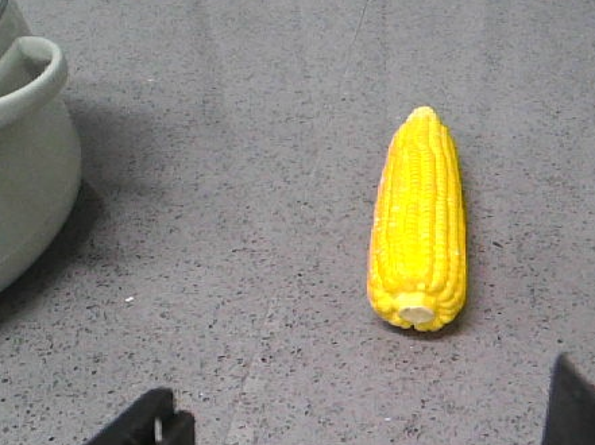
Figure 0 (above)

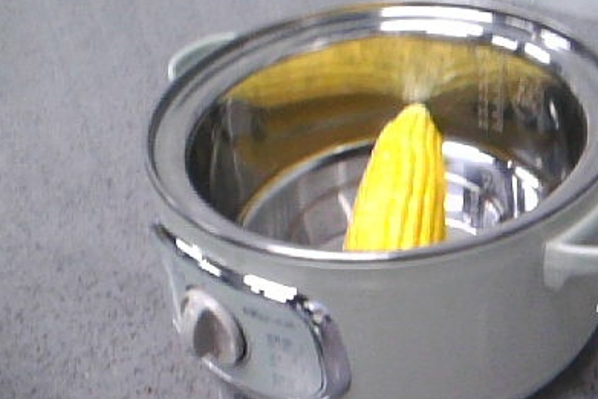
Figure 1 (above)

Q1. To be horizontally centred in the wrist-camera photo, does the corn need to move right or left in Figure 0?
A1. left

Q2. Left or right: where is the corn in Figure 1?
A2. right

